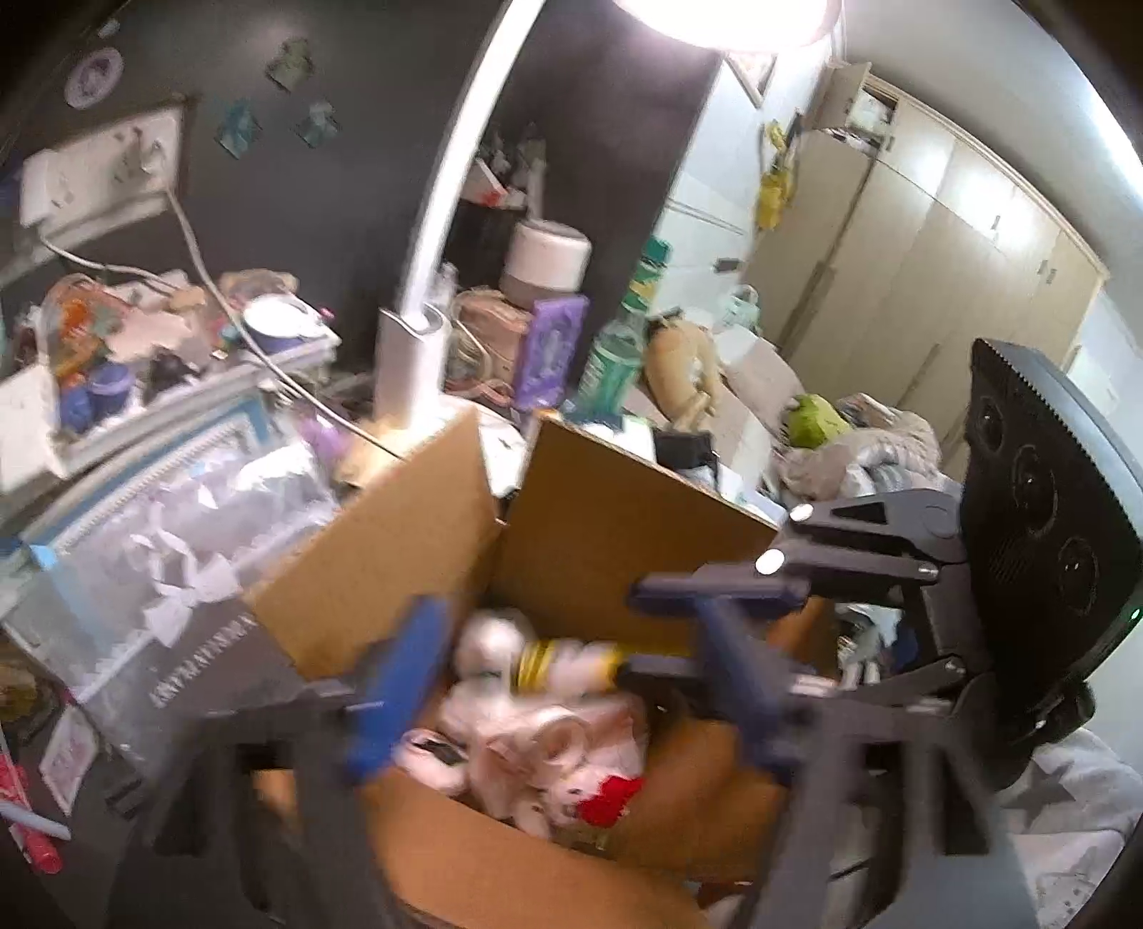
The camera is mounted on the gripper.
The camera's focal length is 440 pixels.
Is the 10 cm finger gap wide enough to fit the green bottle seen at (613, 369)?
Yep.

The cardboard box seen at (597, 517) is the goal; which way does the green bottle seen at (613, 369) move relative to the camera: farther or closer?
Closer.

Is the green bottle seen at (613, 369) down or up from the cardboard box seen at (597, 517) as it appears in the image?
Up.

